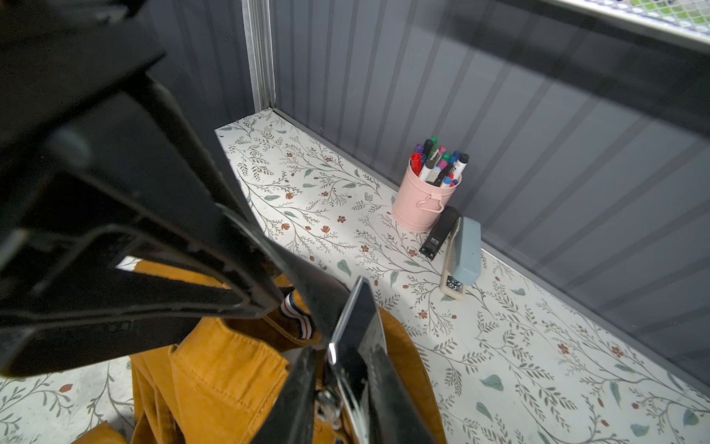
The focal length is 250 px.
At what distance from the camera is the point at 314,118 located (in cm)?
67.7

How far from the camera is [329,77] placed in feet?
1.88

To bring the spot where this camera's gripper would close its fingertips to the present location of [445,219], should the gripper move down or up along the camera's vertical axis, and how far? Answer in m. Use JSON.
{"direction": "up", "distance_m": 0.047}

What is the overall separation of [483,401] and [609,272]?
296mm

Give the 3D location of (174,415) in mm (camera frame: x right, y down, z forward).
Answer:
(-163, 177, 238)

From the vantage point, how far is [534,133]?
1.243ft

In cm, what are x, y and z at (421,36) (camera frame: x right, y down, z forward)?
(12.9, -28.1, 41.2)

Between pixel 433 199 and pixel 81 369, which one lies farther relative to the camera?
pixel 433 199

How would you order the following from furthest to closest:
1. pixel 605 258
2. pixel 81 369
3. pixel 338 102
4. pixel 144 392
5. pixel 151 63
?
1. pixel 338 102
2. pixel 605 258
3. pixel 81 369
4. pixel 144 392
5. pixel 151 63

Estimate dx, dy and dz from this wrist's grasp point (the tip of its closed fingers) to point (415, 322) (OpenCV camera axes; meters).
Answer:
(0.110, 0.100, 0.288)

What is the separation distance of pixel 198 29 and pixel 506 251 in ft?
2.50

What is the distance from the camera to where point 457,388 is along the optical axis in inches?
13.20

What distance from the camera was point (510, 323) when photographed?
404mm

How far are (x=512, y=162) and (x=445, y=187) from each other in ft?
0.41

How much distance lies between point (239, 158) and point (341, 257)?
1.062 feet

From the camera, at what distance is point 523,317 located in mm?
415

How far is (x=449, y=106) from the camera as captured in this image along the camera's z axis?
43.8cm

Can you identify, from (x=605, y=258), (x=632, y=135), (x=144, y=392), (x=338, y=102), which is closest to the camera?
(x=144, y=392)

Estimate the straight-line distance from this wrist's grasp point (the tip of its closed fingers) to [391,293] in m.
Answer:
0.33

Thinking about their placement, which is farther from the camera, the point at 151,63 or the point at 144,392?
the point at 144,392

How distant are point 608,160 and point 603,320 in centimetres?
27.0

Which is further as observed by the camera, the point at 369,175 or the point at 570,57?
the point at 369,175

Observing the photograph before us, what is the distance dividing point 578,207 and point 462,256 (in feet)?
0.63

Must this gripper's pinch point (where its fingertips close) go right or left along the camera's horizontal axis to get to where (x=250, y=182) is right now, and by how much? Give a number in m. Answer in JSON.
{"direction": "left", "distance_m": 0.197}

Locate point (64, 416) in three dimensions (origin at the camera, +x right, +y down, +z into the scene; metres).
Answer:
(-0.301, 0.200, 0.267)

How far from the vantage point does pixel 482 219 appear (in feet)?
1.65

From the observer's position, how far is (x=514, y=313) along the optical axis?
1.365 ft
